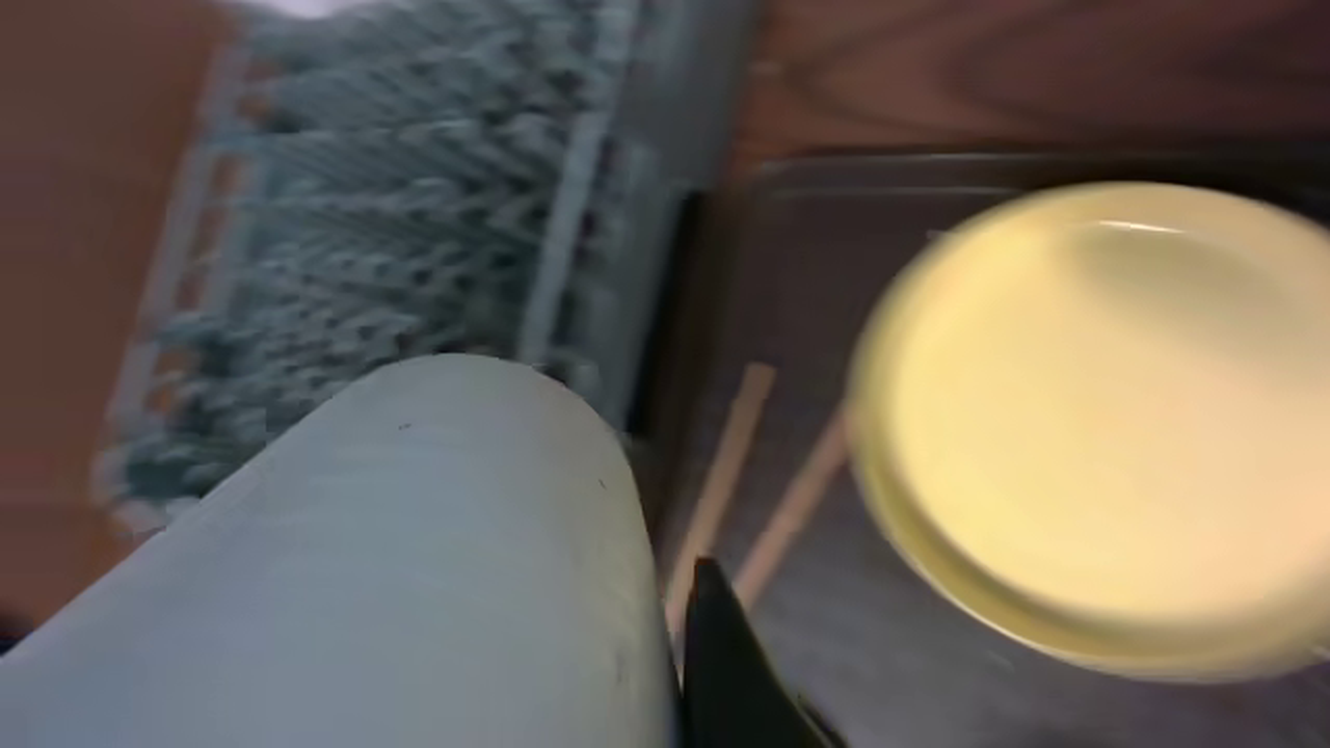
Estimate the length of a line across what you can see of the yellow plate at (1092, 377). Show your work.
True span ≈ 18.8 cm
Edge pixels: (1088, 185), (1088, 665)
Span in pixels = 665 − 185 = 480 px
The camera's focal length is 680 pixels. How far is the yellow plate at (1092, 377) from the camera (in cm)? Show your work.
Depth = focal length × true span ÷ span in pixels = 680 × 18.8 ÷ 480 = 26.6 cm
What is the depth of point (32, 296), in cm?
67.5
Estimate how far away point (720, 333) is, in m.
0.38
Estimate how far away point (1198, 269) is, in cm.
26.1
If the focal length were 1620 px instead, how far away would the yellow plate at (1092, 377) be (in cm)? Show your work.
Depth = focal length × true span ÷ span in pixels = 1620 × 18.8 ÷ 480 = 63.5 cm
